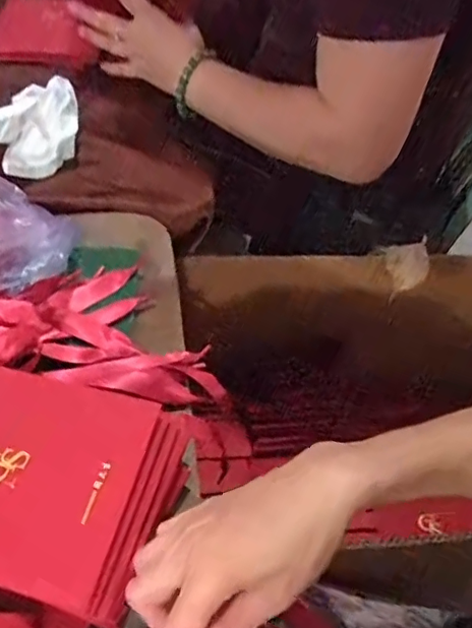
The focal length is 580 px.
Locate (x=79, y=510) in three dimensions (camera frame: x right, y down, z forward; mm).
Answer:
(-98, 124, 344)

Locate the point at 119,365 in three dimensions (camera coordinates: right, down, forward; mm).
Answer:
(-95, 43, 460)

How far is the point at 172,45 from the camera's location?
0.746 meters

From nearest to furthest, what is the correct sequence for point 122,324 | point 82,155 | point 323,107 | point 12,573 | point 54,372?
point 12,573
point 54,372
point 122,324
point 323,107
point 82,155

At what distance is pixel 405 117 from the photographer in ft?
2.371

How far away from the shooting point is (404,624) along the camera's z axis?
48.1 cm

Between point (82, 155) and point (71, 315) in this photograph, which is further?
point (82, 155)

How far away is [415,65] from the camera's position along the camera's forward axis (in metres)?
0.614

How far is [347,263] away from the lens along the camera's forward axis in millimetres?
706

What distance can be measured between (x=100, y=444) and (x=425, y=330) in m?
0.545

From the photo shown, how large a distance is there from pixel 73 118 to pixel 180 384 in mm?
356

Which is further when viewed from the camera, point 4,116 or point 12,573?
point 4,116

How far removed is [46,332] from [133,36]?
1.419 ft

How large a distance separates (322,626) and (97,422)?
232 mm

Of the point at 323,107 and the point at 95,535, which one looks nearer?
the point at 95,535

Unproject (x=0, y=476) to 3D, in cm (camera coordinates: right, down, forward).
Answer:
(-15.3, 10.6, 35.7)

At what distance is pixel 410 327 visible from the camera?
2.549 feet

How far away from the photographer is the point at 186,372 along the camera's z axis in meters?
0.467

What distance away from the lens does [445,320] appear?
2.512 feet

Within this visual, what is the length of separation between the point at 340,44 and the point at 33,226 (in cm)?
33.2

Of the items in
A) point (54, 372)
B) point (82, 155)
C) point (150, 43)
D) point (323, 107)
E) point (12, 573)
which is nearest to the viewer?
point (12, 573)

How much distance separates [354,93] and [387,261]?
0.183m

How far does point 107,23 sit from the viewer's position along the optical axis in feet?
2.408
